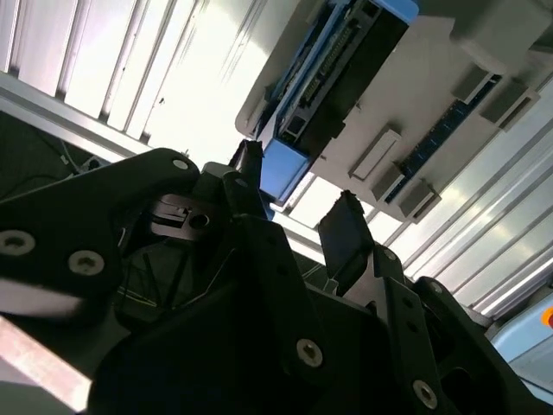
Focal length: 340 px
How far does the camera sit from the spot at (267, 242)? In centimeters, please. ~8.6 centimeters.
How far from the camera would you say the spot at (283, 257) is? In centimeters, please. ~8.4 centimeters.
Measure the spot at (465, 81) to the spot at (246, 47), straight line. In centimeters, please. ~18.5 centimeters.
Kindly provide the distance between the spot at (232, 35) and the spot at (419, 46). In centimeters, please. ~15.1 centimeters.
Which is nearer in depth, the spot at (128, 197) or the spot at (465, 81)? The spot at (128, 197).
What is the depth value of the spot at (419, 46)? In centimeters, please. ~27.3 centimeters.
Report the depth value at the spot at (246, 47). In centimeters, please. ~28.4 centimeters.
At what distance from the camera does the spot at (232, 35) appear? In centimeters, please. ~27.9 centimeters.
